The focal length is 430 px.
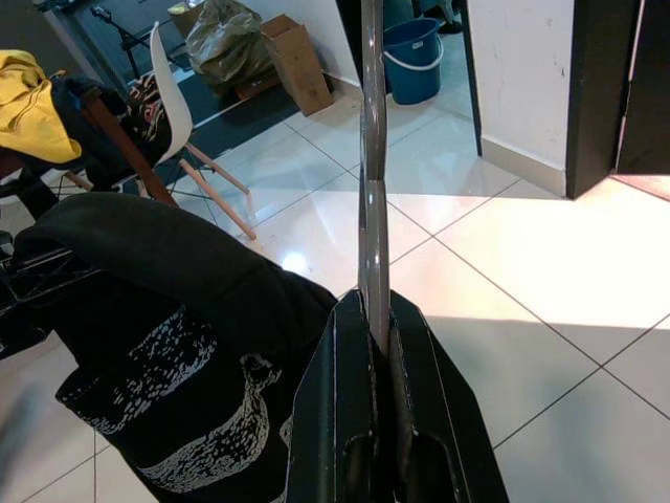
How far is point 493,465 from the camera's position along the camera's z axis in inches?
2.53

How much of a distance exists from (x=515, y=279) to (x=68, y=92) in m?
1.234

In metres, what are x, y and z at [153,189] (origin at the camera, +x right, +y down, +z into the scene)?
(-0.540, -0.182, 1.322)

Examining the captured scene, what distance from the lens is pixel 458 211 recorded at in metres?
1.334

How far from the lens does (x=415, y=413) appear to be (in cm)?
6.7

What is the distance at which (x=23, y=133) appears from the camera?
3.387 ft

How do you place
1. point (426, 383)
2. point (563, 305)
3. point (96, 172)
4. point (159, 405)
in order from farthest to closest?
point (96, 172) > point (563, 305) > point (159, 405) > point (426, 383)

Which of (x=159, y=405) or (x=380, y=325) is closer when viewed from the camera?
(x=380, y=325)

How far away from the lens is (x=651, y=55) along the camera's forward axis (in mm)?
983

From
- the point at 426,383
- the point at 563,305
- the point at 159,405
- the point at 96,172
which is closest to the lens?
the point at 426,383

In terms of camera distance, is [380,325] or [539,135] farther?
[539,135]

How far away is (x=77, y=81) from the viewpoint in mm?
1144

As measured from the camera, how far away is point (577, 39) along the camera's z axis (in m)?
0.953

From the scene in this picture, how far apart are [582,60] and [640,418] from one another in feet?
2.499

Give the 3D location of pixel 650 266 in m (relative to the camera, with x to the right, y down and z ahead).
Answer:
(0.728, 0.040, 0.976)

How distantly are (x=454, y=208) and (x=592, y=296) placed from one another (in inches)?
19.07

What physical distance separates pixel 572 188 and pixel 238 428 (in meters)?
1.136

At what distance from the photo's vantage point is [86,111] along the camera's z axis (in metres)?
1.133

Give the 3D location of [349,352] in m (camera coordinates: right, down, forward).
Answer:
(0.003, 0.019, 0.078)

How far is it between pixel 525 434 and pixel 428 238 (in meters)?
0.612

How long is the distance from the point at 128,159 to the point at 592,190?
1323 mm

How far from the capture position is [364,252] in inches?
3.82

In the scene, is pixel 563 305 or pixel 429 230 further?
pixel 429 230
